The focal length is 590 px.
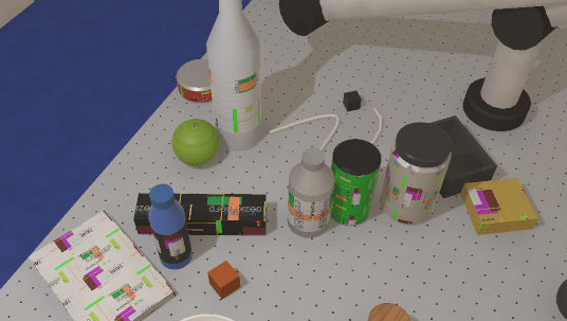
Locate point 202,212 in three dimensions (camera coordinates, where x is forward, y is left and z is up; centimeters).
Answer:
(83.5, 11.5, -7.4)

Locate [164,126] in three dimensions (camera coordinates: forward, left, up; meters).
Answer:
(1.002, 0.202, 0.057)

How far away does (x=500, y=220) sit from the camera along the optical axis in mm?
846

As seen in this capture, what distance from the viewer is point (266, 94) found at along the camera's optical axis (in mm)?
1058

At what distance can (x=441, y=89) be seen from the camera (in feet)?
3.518

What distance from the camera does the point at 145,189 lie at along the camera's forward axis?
91.2 centimetres

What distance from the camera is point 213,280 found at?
0.776 meters

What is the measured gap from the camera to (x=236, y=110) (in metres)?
0.899

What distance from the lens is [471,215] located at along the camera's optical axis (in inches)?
34.55

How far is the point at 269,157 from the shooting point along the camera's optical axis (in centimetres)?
95.9

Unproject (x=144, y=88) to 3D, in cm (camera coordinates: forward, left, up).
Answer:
(212.7, 50.1, 25.8)

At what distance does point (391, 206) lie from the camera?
33.70 inches
